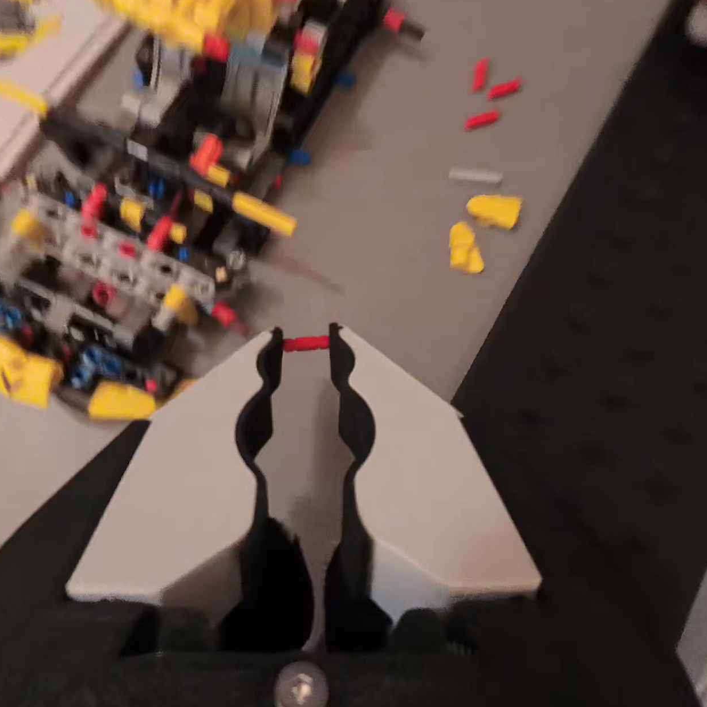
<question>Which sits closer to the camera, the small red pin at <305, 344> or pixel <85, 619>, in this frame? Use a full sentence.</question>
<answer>When the small red pin at <305, 344> and pixel <85, 619> are compared by distance to the camera, the closer is pixel <85, 619>.</answer>
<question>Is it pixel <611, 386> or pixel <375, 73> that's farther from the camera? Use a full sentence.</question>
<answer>Of pixel <611, 386> and pixel <375, 73>, the one with the larger depth is pixel <375, 73>.</answer>
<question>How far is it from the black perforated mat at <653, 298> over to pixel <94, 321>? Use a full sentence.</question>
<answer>As the crow flies, the black perforated mat at <653, 298> to pixel <94, 321> is 21.0 cm.</answer>
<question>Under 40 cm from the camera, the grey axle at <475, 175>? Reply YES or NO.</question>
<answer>YES</answer>
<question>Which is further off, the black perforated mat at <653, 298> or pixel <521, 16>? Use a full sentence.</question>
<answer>Out of the black perforated mat at <653, 298> and pixel <521, 16>, the one further from the camera is pixel <521, 16>.</answer>
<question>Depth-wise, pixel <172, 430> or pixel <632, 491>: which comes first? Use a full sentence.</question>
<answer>Of pixel <632, 491> and pixel <172, 430>, the one nearer the lens is pixel <172, 430>.</answer>
